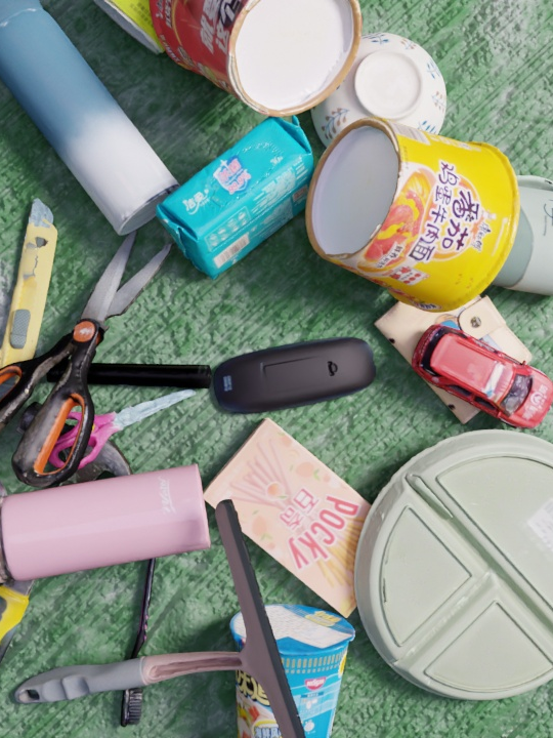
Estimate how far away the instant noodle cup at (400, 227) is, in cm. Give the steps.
Edge pixels: (308, 192), (514, 240)
Actual size across the view ≈ 16.0 cm
Size in pixels = √((514 - 308)² + (240 - 192)²) = 212 px
Focal length ≈ 940 px
Distance from the camera = focal length × actual size / size in pixels = 940 × 16.0 / 212 = 70.9 cm
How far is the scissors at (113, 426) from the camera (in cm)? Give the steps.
Edge pixels: (78, 468), (195, 390)
Actual size across the view ≈ 11.1 cm
Size in pixels = √((195 - 78)² + (468 - 390)²) = 141 px
Distance from the camera = focal length × actual size / size in pixels = 940 × 11.1 / 141 = 74.0 cm
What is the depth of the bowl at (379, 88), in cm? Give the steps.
Edge pixels: (311, 109), (447, 109)
Actual size across the view ≈ 11.0 cm
Size in pixels = 447 - 311 = 136 px
Distance from the camera = focal length × actual size / size in pixels = 940 × 11.0 / 136 = 76.0 cm
